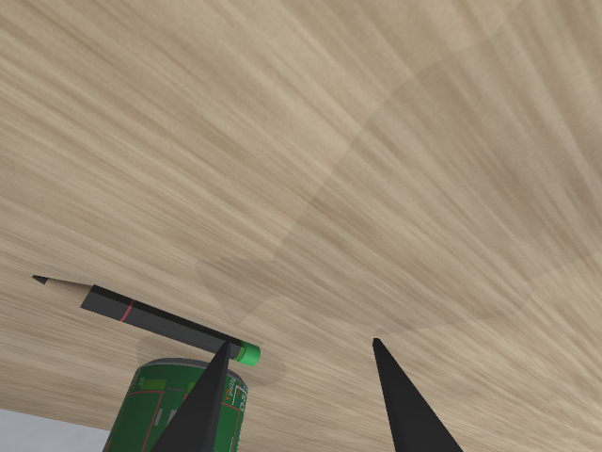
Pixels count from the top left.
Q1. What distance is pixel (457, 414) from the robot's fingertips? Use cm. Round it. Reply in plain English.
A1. The distance from the fingertips to pixel (457, 414) is 15 centimeters.

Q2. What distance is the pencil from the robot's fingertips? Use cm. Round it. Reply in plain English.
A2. The distance from the fingertips to the pencil is 6 centimeters.

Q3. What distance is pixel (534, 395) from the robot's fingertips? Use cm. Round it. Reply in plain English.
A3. The distance from the fingertips to pixel (534, 395) is 14 centimeters.

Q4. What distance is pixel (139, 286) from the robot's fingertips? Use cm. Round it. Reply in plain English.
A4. The distance from the fingertips to pixel (139, 286) is 7 centimeters.

